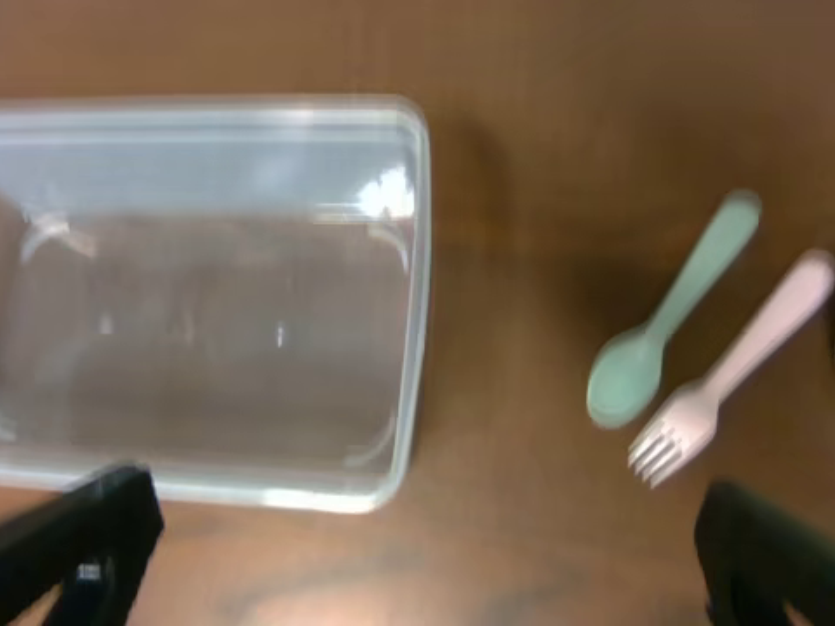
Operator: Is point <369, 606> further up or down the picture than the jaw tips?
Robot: Down.
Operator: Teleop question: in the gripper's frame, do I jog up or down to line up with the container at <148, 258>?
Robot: Down.
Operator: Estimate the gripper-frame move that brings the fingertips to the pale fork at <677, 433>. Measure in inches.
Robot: 5.4 in right, then 4.4 in down, then 6.9 in forward.
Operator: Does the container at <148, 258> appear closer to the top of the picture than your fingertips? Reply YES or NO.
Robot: YES.
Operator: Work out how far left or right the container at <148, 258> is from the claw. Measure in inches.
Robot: 7.1 in left.
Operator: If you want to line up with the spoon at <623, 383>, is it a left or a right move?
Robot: Right.
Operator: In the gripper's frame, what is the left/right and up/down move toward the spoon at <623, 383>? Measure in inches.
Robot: 4.4 in right, then 3.7 in down.
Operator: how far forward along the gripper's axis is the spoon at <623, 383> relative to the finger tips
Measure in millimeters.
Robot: Approx. 195 mm.
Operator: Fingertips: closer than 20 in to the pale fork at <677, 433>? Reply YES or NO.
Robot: YES.
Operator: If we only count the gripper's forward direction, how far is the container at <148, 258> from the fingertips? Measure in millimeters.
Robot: Approx. 280 mm.
